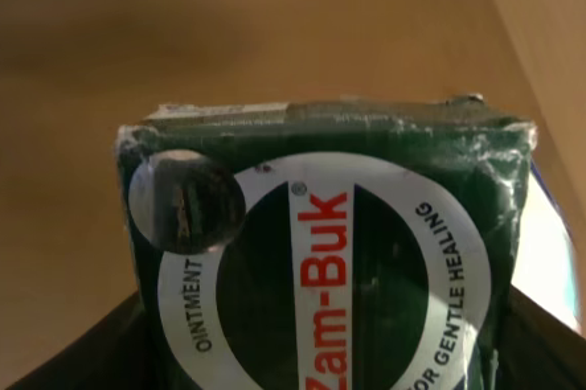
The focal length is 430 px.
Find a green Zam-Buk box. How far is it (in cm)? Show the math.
Pixel: (323, 212)
Opposite edges: (131, 243), (516, 243)
Span in pixels = 516 − 131 = 385 px
Real span ≈ 6.1 cm
Depth = focal length × real span / span in pixels = 430 × 6.1 / 385 = 6.8 cm
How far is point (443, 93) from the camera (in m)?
0.341
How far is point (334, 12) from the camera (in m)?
0.292
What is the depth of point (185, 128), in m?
0.063
